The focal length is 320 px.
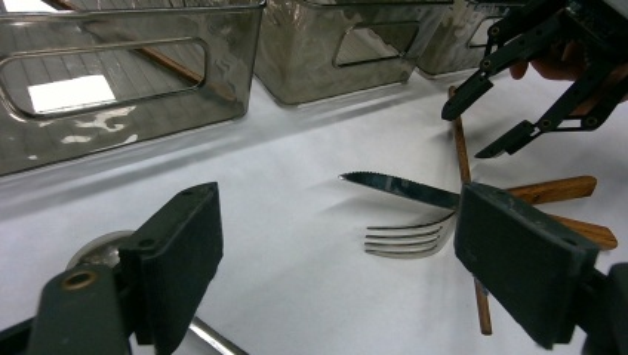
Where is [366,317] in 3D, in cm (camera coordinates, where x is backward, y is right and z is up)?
(-15.2, 2.5, -6.6)

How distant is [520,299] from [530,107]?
351 millimetres

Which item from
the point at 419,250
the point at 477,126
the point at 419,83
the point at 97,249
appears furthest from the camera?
the point at 419,83

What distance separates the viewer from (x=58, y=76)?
0.200 m

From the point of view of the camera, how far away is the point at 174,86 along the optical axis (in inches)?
8.68

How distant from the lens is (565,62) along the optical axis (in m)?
0.231

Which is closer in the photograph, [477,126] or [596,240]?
[596,240]

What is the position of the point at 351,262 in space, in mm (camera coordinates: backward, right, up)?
(-169, 20, -45)

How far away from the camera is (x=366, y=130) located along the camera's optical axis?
0.246 m

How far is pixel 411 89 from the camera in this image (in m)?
0.306

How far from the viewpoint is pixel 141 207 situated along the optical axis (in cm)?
15.9

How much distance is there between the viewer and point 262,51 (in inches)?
9.08

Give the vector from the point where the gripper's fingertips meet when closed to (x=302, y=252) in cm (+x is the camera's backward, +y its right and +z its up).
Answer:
(-5.2, -1.5, -3.1)

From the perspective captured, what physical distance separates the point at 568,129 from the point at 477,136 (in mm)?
76

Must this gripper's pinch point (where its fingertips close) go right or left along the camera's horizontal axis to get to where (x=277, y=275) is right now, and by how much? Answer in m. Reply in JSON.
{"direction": "left", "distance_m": 0.027}

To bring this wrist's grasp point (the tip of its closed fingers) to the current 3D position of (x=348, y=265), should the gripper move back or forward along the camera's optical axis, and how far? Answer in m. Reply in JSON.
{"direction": "forward", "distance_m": 0.054}

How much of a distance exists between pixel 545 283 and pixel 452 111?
0.199m

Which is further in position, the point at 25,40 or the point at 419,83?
the point at 419,83

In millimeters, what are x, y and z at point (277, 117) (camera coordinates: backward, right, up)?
(-230, -26, 43)

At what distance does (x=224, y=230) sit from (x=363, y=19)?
0.160 metres

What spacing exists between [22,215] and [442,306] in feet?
0.668

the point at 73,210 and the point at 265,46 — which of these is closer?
the point at 73,210

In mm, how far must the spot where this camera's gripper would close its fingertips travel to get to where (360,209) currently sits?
84

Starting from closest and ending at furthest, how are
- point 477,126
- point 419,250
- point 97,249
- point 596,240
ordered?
1. point 97,249
2. point 419,250
3. point 596,240
4. point 477,126

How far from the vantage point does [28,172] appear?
0.155m

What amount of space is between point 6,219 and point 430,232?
0.694 ft

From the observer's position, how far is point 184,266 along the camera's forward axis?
0.237 ft
